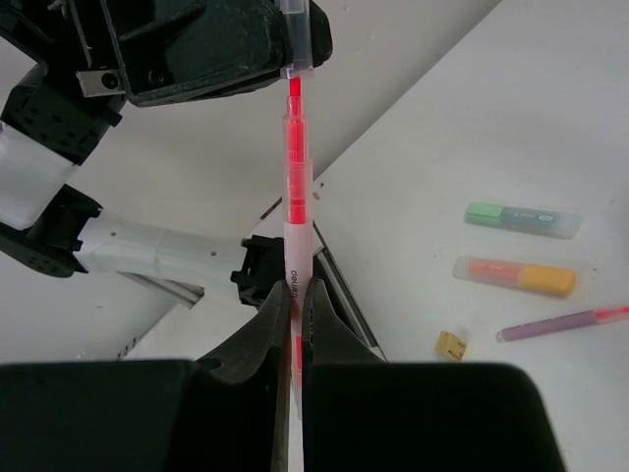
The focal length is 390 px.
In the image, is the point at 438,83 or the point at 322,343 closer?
the point at 322,343

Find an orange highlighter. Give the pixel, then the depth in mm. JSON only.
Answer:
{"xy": [513, 276], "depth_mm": 375}

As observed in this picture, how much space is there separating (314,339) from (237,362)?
0.79 inches

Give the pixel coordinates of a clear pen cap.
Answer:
(298, 39)

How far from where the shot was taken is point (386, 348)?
44.4cm

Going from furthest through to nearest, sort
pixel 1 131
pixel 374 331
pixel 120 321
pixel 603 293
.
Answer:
pixel 120 321 > pixel 374 331 > pixel 603 293 > pixel 1 131

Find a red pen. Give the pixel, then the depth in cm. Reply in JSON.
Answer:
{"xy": [294, 187], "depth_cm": 12.4}

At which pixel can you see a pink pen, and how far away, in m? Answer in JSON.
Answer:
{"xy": [560, 323], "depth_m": 0.333}

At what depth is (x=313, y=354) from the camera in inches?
3.10

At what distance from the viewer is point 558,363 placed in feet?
1.065

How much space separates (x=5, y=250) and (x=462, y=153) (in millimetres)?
557

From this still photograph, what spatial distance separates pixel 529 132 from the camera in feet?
1.534

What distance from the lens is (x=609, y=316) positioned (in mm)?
314

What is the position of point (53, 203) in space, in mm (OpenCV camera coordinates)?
(-293, -40, 429)

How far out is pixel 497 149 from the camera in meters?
0.485

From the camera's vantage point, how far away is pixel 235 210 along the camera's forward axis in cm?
75.4

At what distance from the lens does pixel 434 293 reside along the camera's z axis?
43.8 cm

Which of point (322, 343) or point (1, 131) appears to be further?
point (1, 131)

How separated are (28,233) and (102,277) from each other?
0.370 metres

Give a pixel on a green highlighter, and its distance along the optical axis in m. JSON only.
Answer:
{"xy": [521, 219], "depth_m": 0.403}

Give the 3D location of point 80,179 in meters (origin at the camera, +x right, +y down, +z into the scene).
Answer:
(-0.393, -0.099, 0.640)

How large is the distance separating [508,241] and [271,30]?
1.255 ft
